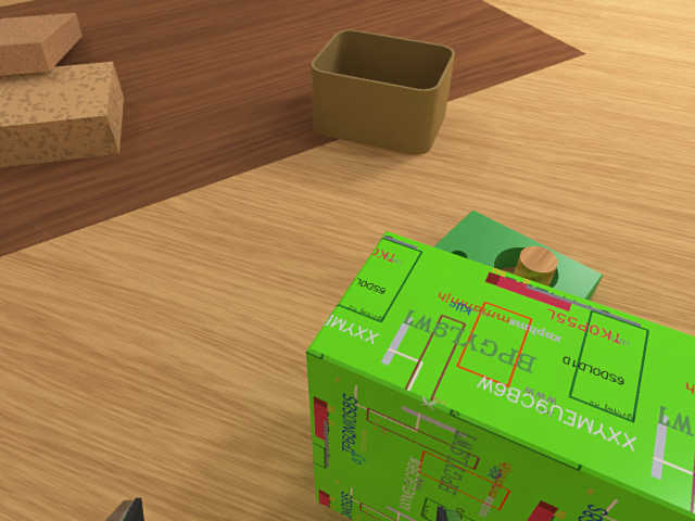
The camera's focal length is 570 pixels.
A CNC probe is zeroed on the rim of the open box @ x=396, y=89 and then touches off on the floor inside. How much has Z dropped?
about 43 millimeters
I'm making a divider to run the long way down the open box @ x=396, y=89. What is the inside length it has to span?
about 77 millimeters
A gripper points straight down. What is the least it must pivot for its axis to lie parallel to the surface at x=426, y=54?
about 0 deg
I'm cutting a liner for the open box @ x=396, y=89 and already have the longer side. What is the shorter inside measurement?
about 58 millimeters
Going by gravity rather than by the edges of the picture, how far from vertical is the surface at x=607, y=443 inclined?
about 90 deg
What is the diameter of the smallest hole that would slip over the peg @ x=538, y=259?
about 14 millimeters
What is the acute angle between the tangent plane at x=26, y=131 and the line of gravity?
about 0 deg
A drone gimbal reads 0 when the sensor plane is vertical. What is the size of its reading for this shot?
about 46 deg
